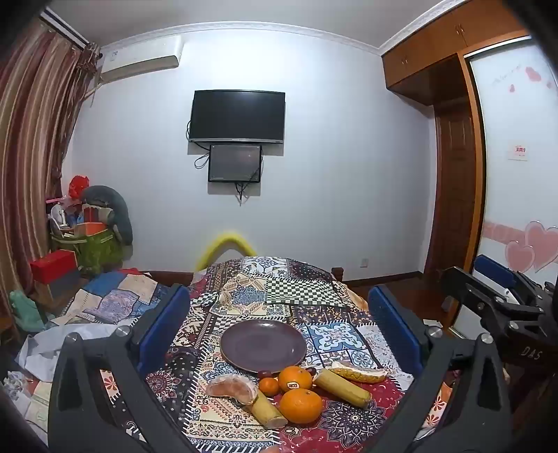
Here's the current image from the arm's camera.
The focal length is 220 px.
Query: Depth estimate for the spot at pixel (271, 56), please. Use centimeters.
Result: 142.9 centimeters
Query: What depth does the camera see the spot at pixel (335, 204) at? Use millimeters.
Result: 1769 millimeters
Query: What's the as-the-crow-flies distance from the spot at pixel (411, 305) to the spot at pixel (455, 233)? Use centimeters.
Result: 84.5 centimeters
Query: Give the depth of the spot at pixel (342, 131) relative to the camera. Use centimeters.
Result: 165.4 centimeters
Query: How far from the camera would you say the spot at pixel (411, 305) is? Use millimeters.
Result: 1566 millimeters
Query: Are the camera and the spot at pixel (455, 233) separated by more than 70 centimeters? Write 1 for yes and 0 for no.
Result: 1
